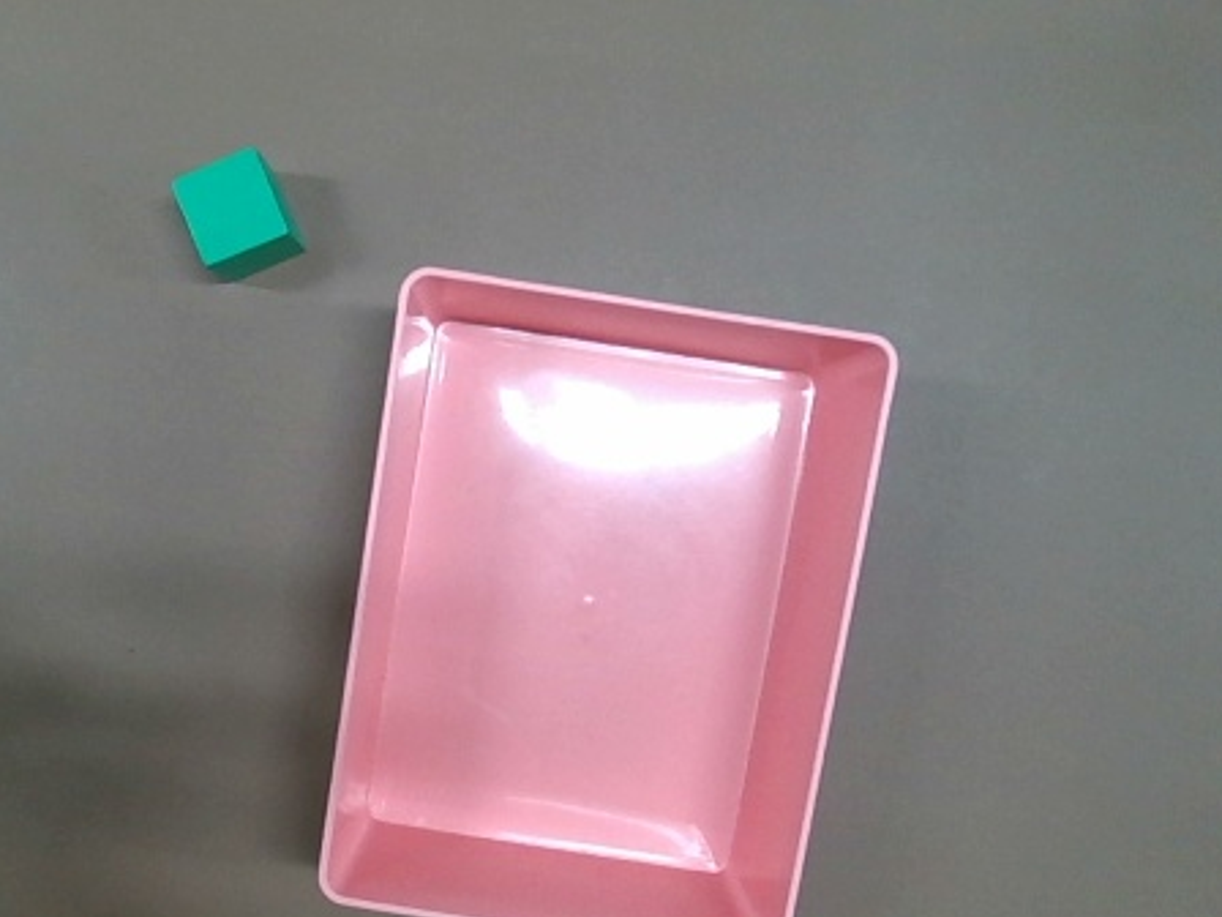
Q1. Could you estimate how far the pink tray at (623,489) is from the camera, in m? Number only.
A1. 0.609

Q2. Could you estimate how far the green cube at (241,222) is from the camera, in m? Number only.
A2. 0.556

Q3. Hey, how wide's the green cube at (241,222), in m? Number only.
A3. 0.052

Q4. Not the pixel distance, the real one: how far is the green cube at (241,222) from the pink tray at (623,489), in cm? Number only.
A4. 25.5

